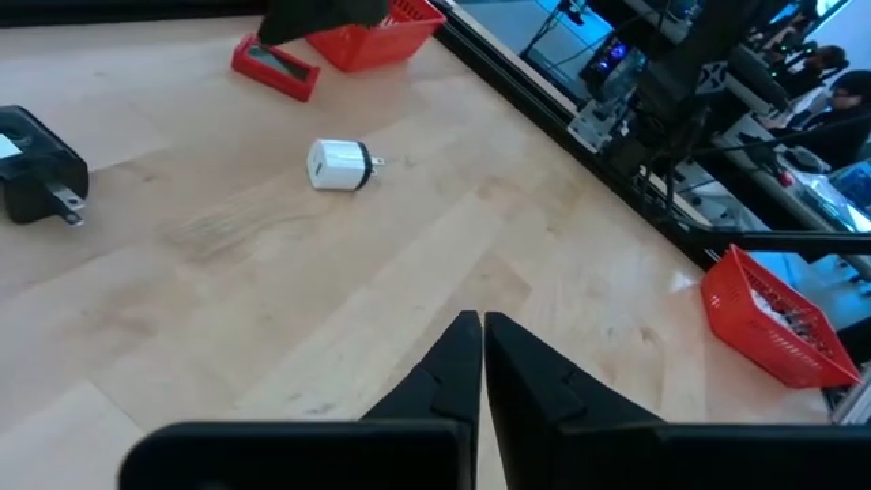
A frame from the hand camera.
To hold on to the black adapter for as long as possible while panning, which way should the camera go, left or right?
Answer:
left
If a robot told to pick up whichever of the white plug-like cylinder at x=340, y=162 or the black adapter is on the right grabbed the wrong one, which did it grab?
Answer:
the black adapter
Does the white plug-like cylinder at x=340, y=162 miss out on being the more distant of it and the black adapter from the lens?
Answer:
no
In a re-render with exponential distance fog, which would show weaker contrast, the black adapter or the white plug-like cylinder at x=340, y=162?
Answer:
the white plug-like cylinder
